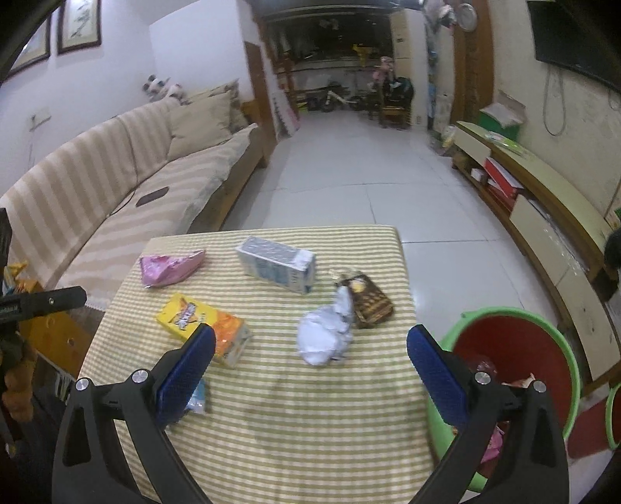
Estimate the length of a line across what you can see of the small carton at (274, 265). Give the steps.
Physical span ≈ 5.7 cm
Opposite edges: (270, 281), (280, 243)
Apparent span = √((280 - 270)² + (281 - 243)²) = 39 px
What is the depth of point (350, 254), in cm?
39.1
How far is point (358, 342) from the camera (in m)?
0.28
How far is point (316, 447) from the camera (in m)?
0.19
